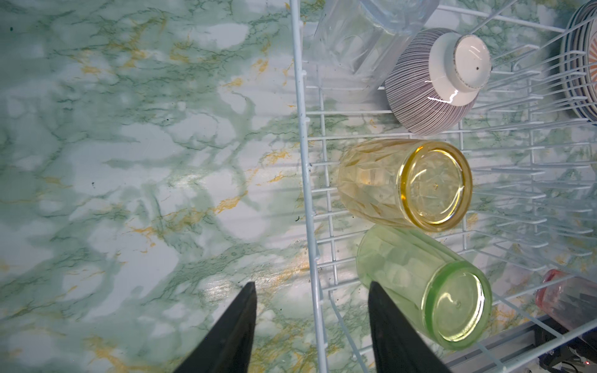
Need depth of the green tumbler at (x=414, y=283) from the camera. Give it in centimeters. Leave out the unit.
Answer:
16.5
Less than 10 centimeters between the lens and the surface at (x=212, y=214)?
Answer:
no
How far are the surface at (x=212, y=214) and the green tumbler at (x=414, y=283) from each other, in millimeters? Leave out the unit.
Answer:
194
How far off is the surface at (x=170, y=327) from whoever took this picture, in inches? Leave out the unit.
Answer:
8.1
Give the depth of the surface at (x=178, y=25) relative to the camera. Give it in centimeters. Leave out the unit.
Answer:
20.3
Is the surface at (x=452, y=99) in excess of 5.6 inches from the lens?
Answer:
yes
